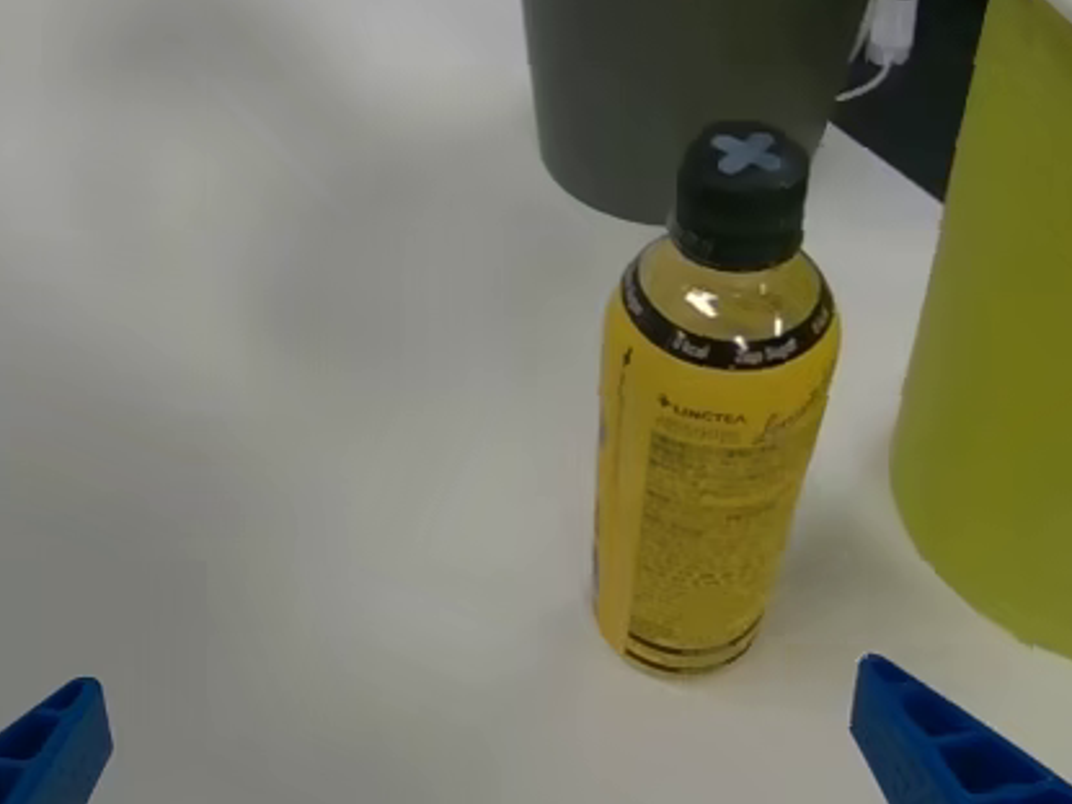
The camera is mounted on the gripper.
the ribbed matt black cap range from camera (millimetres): 227
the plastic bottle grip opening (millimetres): 58
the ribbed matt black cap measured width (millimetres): 29
